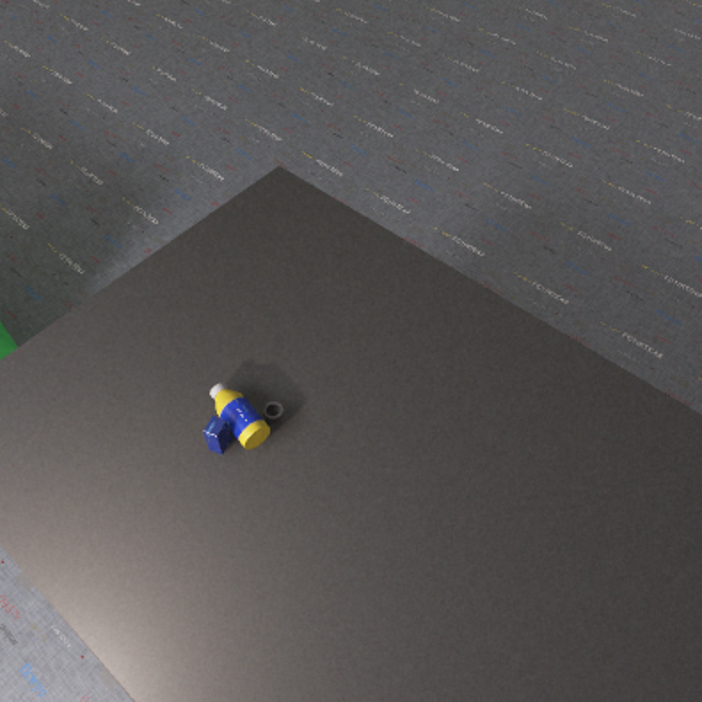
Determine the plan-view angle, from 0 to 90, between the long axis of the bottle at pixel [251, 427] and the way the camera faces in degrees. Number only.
44

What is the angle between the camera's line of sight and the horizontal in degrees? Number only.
55

